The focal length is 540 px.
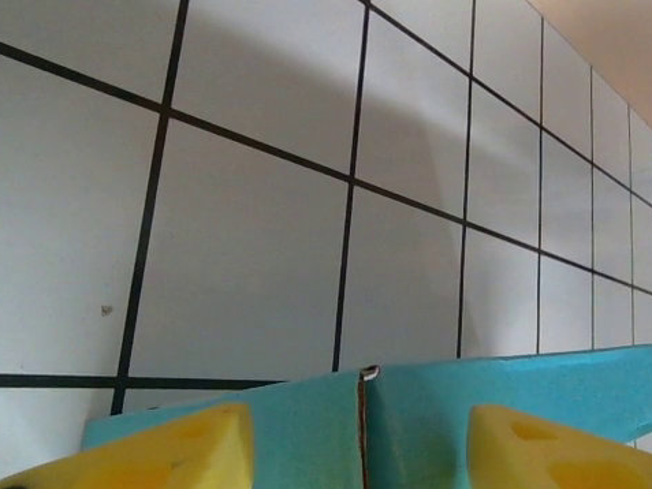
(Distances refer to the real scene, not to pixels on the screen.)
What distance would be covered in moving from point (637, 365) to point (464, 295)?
15.8 cm

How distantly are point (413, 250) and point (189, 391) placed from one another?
0.480 feet

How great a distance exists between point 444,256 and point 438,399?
0.224 m

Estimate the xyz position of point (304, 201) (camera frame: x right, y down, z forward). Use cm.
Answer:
(-1.0, -2.0, 24.9)

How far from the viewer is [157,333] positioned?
19.9 centimetres

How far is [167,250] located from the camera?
20.3 cm

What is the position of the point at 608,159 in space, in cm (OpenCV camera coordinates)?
(27.7, -8.4, 51.3)

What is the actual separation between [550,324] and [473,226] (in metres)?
0.121

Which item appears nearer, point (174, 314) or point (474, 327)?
point (174, 314)

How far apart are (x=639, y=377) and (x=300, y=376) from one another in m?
0.134

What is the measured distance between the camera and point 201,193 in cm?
21.4

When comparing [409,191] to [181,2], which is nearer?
[181,2]

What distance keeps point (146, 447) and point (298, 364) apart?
167 millimetres

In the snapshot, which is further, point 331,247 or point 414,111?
point 414,111

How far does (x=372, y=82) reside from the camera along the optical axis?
0.287 m

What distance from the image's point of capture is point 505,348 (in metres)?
0.357

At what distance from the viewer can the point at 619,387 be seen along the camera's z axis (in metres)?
0.158

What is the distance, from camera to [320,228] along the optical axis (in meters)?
0.255

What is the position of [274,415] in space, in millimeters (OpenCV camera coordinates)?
(-10, 33, 106)

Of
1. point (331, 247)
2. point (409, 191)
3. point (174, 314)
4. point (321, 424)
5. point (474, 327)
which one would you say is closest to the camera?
point (321, 424)

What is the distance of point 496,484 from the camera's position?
0.074 m

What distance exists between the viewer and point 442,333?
0.312 metres

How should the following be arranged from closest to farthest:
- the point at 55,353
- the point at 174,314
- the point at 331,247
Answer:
the point at 55,353, the point at 174,314, the point at 331,247
